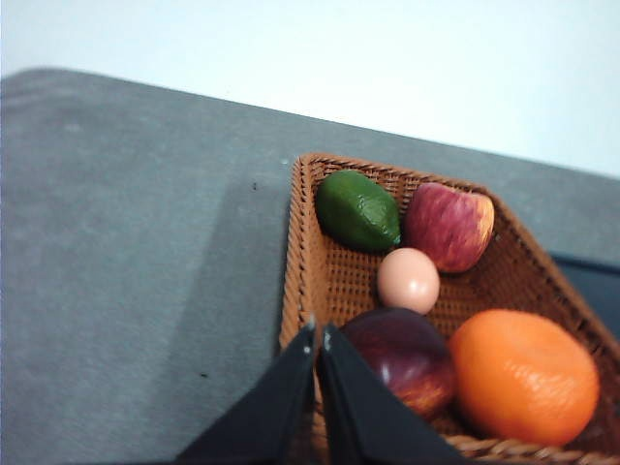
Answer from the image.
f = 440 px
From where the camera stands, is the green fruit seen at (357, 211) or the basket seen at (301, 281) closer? The basket.
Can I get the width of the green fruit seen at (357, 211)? About 83mm.
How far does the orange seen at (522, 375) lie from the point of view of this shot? About 215mm.
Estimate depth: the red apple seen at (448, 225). About 341mm.
